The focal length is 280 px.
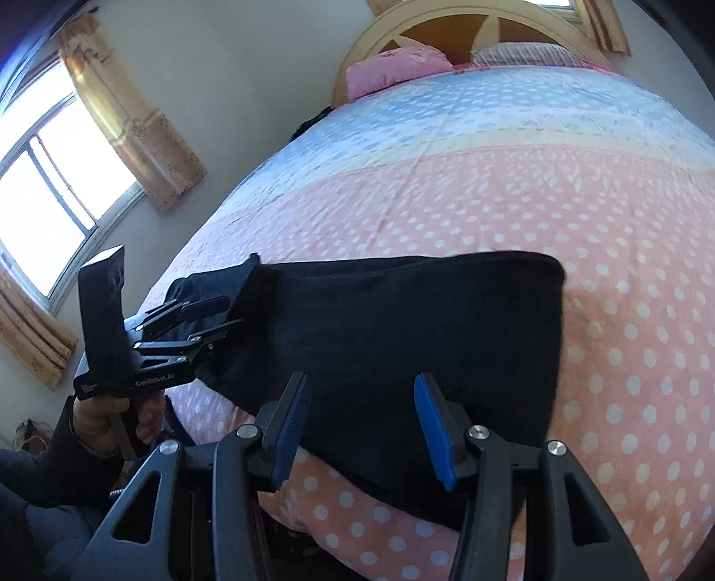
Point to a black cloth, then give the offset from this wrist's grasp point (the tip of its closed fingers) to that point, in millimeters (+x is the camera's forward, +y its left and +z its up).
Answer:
(402, 335), offset (34, -24, 20)

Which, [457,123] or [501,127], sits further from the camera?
[457,123]

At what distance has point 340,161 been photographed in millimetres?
486

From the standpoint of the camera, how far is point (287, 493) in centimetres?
15.1

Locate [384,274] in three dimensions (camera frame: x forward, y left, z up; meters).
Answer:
(0.195, -0.017, 0.024)

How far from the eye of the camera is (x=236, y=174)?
5.167 ft

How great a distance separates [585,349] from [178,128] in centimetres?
202.4

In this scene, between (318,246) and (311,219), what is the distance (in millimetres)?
83

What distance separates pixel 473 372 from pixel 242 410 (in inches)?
7.40

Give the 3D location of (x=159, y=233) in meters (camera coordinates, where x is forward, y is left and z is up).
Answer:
(1.227, 1.159, 0.432)

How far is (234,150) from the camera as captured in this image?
1534 millimetres

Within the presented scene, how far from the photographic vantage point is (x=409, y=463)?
0.400 ft

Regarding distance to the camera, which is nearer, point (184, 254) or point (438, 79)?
point (184, 254)

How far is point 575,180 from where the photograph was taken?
18.5 cm

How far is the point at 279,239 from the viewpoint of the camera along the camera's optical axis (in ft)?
1.245

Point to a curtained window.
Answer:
(58, 178)

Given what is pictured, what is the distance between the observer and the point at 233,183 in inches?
61.90

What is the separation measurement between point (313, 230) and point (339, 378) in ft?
0.774

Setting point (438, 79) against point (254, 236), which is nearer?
point (254, 236)
